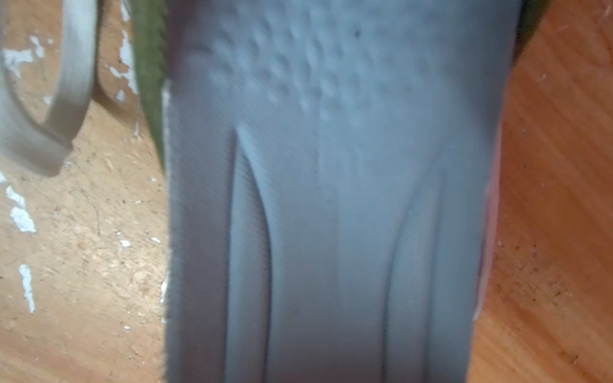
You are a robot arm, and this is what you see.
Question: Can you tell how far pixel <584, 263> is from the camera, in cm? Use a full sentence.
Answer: The distance between the lens and pixel <584, 263> is 17.6 centimetres.

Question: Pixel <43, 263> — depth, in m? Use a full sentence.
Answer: The distance from the camera to pixel <43, 263> is 0.140 metres.

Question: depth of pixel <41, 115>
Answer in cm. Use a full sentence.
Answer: Measured from the camera, pixel <41, 115> is 13.1 centimetres away.

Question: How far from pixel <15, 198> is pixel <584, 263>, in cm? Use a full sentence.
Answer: Pixel <15, 198> lies at a distance from pixel <584, 263> of about 25.5 centimetres.

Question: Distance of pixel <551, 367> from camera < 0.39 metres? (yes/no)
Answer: yes

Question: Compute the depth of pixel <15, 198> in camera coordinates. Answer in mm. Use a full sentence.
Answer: The z-distance from the camera to pixel <15, 198> is 134 millimetres.

